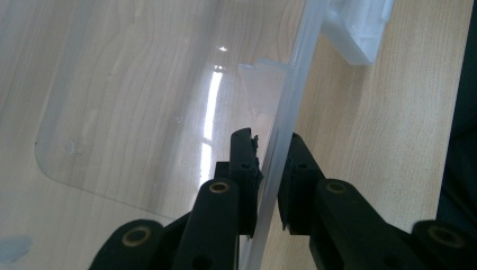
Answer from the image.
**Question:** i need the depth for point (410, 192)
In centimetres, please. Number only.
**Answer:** 16.0

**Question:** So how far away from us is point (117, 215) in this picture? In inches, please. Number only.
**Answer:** 7.1

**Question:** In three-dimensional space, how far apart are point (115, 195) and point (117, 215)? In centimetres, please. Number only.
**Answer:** 1.5

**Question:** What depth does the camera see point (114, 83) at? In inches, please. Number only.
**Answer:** 7.5

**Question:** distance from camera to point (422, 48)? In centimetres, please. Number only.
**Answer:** 16.6

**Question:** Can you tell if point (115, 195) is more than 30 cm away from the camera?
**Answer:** No

